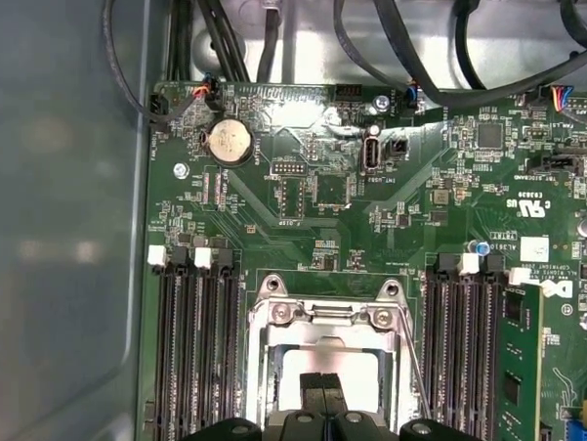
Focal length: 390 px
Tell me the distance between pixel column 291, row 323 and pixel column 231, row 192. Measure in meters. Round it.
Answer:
approximately 0.07 meters
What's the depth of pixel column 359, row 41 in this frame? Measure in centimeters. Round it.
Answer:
approximately 20 centimeters
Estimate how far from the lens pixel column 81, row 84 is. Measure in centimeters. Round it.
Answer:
approximately 14 centimeters
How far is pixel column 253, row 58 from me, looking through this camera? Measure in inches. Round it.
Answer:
approximately 8 inches
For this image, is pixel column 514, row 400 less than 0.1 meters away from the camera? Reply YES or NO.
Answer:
NO
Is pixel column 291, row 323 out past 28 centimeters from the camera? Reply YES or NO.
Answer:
NO
